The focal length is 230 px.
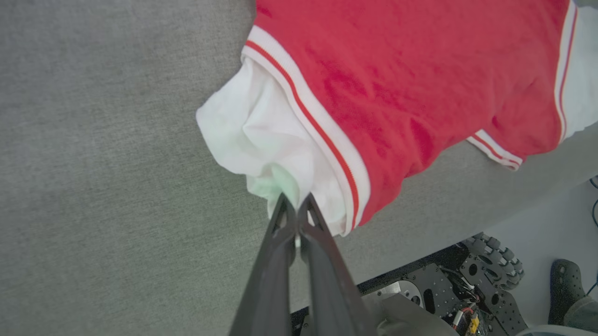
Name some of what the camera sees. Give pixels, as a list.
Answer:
- pale floor [537,233]
- dark shoe [562,284]

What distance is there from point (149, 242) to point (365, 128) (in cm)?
16.5

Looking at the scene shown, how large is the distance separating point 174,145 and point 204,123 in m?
0.026

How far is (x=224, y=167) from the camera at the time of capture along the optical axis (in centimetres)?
15.7

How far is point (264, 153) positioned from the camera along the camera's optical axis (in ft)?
0.442

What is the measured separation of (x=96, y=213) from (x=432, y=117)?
0.246 m

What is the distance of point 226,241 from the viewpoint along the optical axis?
16.4 cm

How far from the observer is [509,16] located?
21.1 centimetres

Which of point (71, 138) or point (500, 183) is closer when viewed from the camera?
point (71, 138)

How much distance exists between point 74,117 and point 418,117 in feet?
0.764

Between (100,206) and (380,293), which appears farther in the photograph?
(380,293)

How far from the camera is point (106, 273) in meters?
0.145

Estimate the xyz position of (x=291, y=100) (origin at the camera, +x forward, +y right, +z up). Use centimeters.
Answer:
(14.7, -0.3, 4.0)

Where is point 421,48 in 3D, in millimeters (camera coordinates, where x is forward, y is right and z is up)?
(183, 101, 93)

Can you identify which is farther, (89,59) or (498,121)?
(498,121)

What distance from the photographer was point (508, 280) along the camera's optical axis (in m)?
0.475

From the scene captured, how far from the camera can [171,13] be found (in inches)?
5.65

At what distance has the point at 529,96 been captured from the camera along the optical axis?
0.219 m
